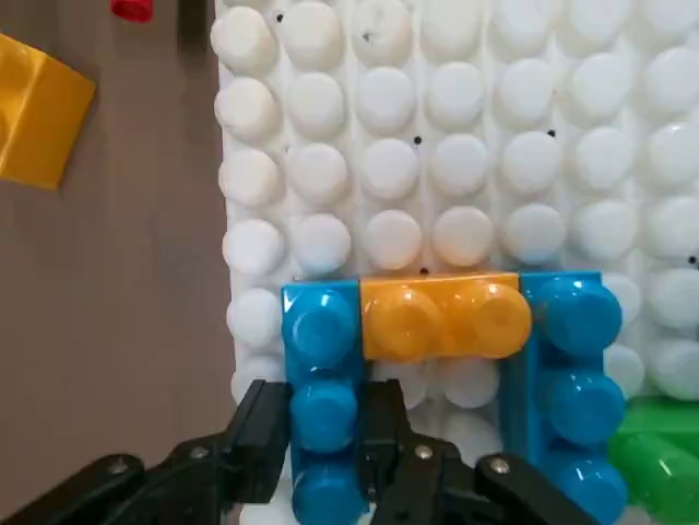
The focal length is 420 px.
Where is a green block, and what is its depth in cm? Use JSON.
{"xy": [656, 459], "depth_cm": 15.2}
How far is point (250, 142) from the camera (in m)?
0.19
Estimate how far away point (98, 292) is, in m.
0.23
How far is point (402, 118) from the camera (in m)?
0.19
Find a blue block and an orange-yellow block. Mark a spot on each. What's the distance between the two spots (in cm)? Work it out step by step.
Blue block: at (324, 400), depth ≈ 13.0 cm
Orange-yellow block: at (442, 318), depth ≈ 15.4 cm
Difference in the image plane ≈ 4.7 cm
Depth difference = 15.4 - 13.0 = 2.4 cm
Straight-line distance = sqrt(difference in the image plane^2 + depth difference^2) = sqrt(4.7^2 + 2.4^2) = 5.3 cm
